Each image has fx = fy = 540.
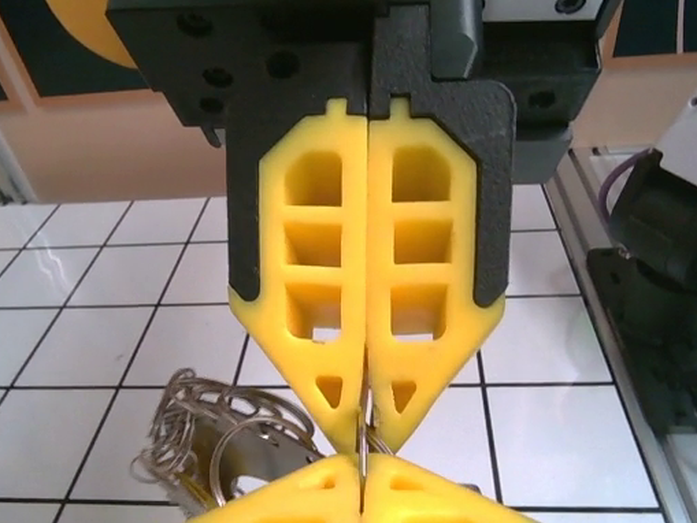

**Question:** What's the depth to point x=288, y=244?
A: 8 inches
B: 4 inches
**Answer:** B

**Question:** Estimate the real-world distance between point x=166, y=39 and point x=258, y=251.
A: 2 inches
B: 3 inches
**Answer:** A

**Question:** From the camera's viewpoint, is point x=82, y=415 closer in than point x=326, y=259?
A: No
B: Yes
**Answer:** A

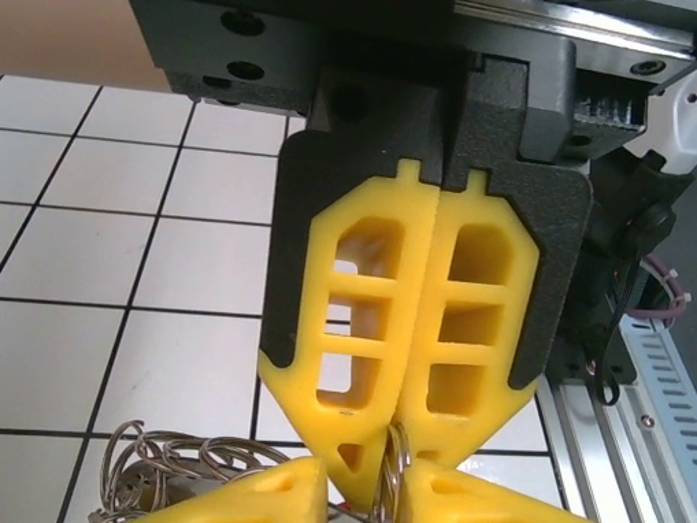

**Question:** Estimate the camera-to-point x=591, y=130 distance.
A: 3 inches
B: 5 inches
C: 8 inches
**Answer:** B

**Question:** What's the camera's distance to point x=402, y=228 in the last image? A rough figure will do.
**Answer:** 4 inches

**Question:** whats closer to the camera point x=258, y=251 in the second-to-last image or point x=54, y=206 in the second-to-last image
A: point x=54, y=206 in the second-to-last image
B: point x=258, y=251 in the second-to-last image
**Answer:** B

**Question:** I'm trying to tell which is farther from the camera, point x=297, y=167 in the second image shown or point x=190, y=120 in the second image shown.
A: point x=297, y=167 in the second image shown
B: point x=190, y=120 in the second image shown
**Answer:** B

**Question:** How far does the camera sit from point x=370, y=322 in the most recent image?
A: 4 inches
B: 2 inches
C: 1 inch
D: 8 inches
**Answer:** A

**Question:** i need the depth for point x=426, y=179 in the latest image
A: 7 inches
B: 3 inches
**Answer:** B

